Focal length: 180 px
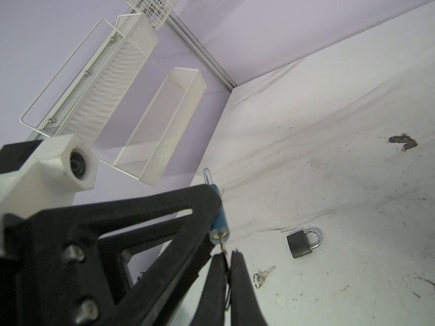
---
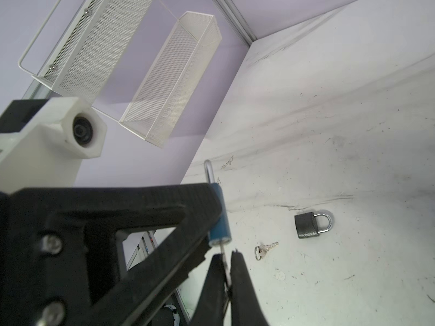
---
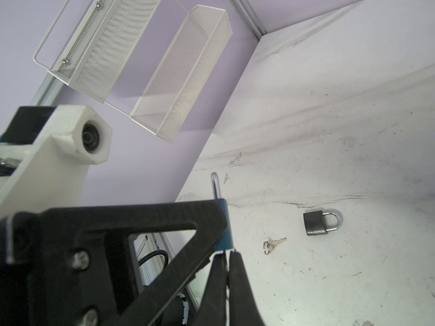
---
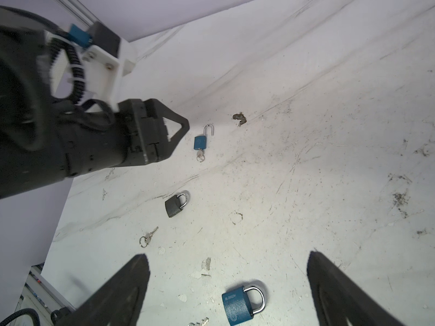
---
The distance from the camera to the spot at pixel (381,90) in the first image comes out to 29.8 cm.
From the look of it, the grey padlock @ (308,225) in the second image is 26.3 cm from the camera.
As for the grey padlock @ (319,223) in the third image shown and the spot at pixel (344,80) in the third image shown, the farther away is the spot at pixel (344,80) in the third image shown.
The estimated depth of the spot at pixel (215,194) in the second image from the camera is 8.4 cm.
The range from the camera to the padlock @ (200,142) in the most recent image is 36.5 cm.
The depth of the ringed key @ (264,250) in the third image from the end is 30.9 cm.
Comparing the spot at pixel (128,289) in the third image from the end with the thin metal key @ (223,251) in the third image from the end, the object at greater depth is the thin metal key @ (223,251) in the third image from the end.
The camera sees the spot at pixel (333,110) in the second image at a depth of 31.5 cm.
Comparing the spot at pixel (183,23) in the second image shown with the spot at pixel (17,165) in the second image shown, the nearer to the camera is the spot at pixel (17,165) in the second image shown.
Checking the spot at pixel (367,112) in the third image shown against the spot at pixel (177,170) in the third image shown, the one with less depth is the spot at pixel (367,112) in the third image shown.
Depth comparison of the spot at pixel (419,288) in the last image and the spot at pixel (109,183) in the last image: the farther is the spot at pixel (109,183) in the last image.
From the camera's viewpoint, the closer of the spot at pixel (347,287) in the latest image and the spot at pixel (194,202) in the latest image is the spot at pixel (347,287) in the latest image.
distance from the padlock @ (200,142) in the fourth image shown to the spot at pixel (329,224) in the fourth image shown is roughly 24.9 cm
